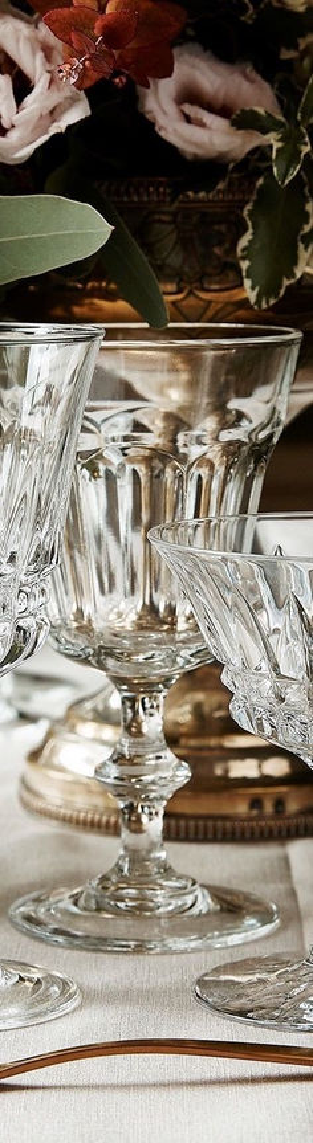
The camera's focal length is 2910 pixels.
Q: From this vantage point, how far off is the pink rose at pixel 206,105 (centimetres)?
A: 87.2 centimetres.
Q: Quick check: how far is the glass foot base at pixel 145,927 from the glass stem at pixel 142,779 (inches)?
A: About 1.7 inches, straight-line.
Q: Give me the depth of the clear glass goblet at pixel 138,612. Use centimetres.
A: The clear glass goblet at pixel 138,612 sits about 82.1 centimetres away.
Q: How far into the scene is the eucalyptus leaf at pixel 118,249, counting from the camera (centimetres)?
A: It's 85.9 centimetres away.
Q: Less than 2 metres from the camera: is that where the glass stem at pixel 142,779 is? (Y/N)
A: Y.
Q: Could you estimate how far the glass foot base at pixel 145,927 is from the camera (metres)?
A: It's about 0.828 metres away.
